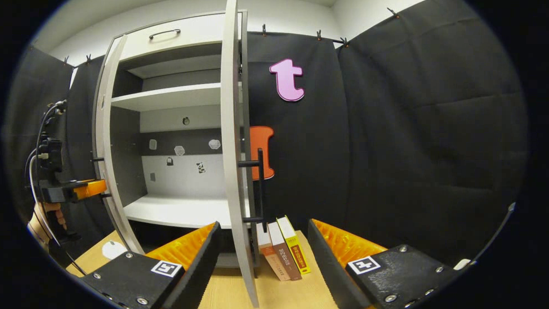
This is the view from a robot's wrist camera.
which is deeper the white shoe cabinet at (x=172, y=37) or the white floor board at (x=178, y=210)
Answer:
white floor board
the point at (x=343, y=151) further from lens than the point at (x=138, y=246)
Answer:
yes
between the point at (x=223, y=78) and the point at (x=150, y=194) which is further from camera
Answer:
point at (x=150, y=194)
